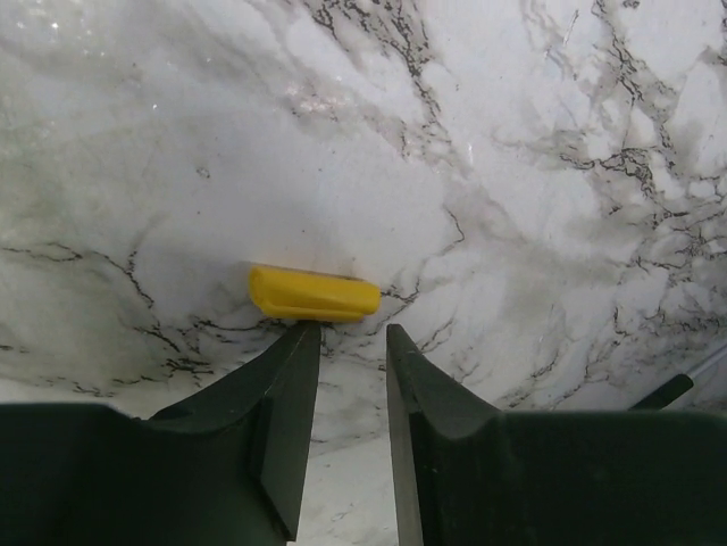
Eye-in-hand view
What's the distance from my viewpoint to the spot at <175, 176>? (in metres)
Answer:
About 0.115 m.
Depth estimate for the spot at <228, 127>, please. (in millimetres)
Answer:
About 116 mm.
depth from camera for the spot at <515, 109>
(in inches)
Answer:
About 6.0 in.
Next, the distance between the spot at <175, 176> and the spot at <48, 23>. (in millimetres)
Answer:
About 39 mm.
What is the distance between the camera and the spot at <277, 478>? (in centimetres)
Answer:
About 8.5 cm.
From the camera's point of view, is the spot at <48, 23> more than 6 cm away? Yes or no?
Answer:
Yes.
